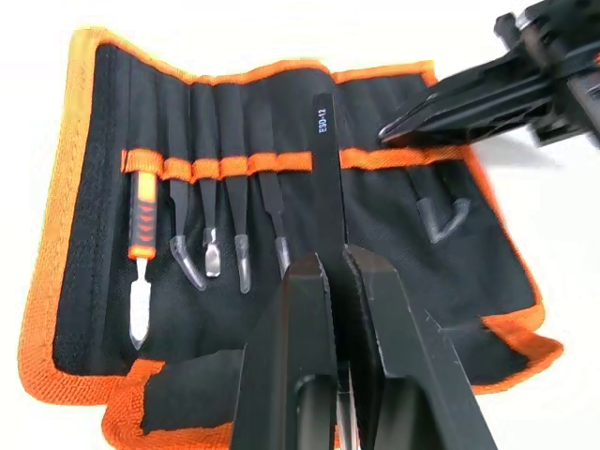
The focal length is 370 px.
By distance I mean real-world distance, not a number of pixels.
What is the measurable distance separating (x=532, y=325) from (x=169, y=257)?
157 millimetres

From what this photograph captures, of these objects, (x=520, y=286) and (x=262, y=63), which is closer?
(x=520, y=286)

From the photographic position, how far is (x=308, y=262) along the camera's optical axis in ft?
0.280

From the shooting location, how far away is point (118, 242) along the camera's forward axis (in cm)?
15.0

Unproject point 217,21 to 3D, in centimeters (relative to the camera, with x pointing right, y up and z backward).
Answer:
(-5.3, 13.1, -23.4)

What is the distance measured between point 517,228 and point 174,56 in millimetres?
212

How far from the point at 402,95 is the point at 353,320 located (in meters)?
0.178

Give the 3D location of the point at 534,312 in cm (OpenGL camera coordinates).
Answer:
(10.1, -3.8, -15.7)

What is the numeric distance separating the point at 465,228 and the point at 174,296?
0.136m

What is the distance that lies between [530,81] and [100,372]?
20.8cm

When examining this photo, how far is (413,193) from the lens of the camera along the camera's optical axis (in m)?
0.183

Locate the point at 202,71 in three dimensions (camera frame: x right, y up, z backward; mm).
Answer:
(-57, 89, -211)

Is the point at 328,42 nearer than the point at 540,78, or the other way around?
the point at 540,78

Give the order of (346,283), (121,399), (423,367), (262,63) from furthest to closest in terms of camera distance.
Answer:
(262,63) → (121,399) → (346,283) → (423,367)

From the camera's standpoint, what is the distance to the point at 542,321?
0.156 metres

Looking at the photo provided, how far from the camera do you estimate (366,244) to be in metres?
0.168

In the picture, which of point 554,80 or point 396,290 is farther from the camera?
point 554,80

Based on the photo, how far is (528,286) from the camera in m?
0.164

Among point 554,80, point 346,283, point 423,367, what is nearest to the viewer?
point 423,367

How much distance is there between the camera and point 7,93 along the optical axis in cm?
19.6

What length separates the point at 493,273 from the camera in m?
0.166

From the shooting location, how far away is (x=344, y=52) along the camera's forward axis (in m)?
0.230

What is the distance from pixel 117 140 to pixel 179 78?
0.058 meters
